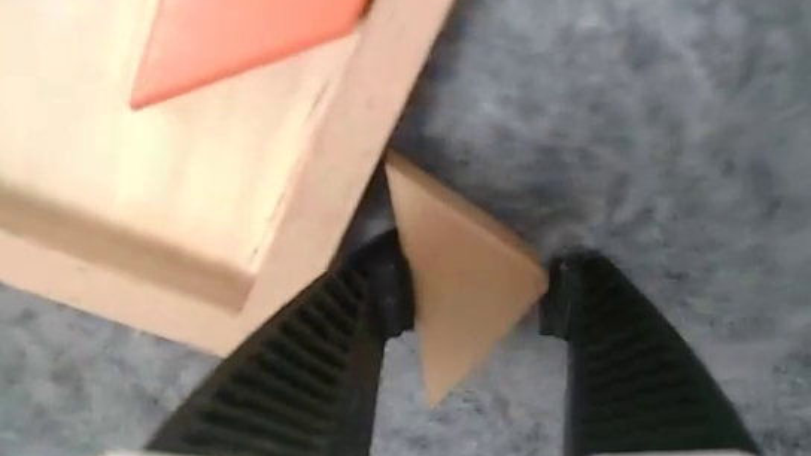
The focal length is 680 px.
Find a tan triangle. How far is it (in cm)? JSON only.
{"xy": [464, 270], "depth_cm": 11.5}
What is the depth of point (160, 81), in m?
0.102
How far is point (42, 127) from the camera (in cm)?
11.2
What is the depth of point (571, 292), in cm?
11.1
